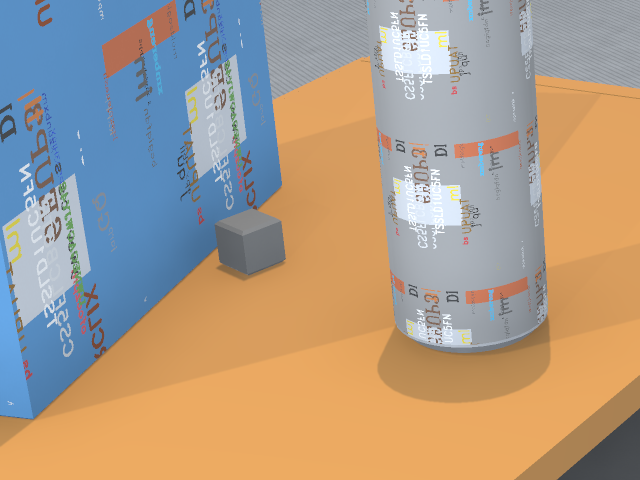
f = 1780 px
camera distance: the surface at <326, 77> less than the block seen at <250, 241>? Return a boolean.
false
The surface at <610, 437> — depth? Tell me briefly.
Approximately 775 mm.
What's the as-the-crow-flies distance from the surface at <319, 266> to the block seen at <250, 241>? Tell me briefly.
roughly 28 mm
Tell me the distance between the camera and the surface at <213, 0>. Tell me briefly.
The camera is 688 mm from the surface at <213, 0>.
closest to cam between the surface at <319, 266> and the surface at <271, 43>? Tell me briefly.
The surface at <319, 266> is nearer.
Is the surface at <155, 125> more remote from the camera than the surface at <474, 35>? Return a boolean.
true
